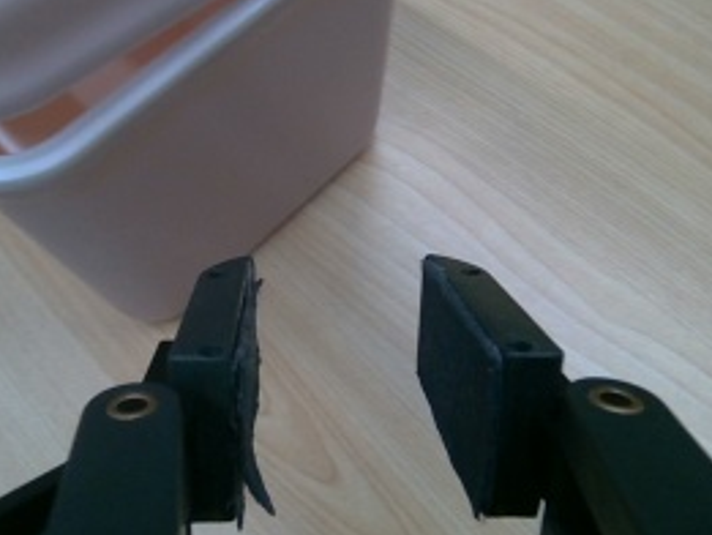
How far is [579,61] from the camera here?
0.993ft

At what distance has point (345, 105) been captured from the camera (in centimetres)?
22.5

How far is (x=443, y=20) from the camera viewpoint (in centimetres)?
31.1

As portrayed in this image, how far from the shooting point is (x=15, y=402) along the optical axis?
0.753 ft

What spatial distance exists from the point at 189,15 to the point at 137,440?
0.11m

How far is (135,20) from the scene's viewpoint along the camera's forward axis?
12.3cm

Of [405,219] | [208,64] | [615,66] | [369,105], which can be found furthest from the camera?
[615,66]

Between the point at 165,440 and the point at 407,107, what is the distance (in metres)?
0.25

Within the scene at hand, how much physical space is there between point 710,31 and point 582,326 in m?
0.17

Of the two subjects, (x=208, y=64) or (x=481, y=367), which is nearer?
(x=481, y=367)

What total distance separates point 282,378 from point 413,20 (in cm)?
19.6

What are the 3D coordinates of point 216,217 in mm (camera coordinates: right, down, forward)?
(-49, -18, 206)

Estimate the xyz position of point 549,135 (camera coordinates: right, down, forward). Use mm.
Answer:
(89, -62, 286)

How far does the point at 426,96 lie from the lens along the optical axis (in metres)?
0.29

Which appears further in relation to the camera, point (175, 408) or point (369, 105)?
point (369, 105)

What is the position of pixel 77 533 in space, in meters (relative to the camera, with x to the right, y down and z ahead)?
(-0.024, 0.023, 0.049)

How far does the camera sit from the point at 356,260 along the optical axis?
0.26 meters

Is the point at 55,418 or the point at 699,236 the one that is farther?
the point at 699,236

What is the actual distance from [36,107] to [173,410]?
8.8cm

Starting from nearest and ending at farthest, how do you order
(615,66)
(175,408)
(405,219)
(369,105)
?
(175,408) < (369,105) < (405,219) < (615,66)

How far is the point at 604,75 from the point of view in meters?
0.30

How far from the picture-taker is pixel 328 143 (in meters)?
0.24

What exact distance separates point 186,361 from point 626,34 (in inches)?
12.28
